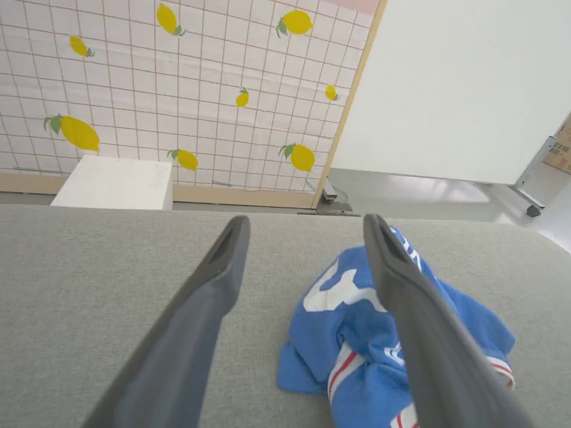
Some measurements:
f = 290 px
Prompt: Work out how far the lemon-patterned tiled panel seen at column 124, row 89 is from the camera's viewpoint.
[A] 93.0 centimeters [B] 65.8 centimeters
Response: [B]

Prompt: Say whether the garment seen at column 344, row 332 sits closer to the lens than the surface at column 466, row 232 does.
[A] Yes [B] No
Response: [A]

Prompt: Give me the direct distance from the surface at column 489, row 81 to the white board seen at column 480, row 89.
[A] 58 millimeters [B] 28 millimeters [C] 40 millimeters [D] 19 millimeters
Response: [C]

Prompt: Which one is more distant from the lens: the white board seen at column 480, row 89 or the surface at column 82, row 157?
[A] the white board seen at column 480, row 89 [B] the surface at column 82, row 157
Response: [A]

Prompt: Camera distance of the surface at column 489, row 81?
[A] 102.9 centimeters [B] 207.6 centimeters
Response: [A]

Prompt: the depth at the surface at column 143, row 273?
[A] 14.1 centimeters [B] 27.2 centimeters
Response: [B]

